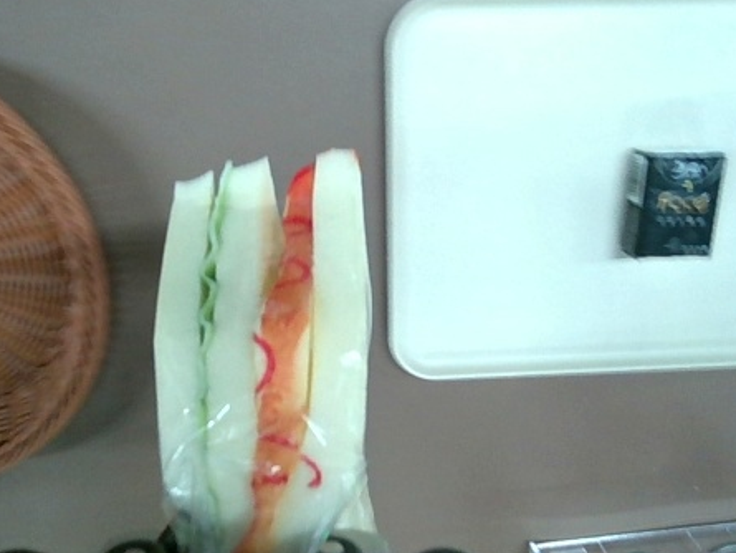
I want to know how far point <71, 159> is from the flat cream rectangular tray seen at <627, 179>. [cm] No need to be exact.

38 cm or so.

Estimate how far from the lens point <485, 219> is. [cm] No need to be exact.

The depth is 46 cm.

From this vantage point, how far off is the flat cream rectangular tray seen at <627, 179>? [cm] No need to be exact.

Looks like 46 cm.

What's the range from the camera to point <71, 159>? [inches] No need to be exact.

The depth is 17 in.

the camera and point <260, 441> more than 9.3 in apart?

Nope

